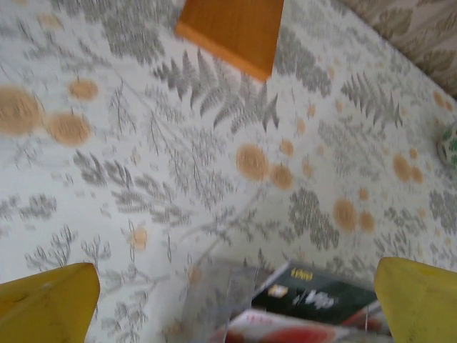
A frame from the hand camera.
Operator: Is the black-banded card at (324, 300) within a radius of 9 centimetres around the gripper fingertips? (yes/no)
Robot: No.
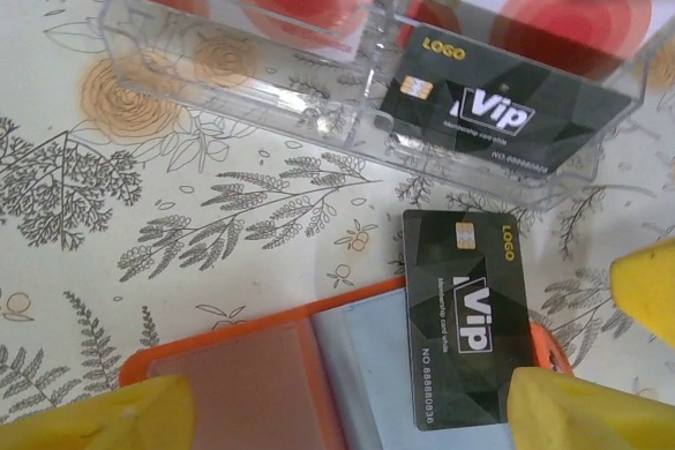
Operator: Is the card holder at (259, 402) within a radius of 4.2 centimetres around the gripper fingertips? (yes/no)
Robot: No.
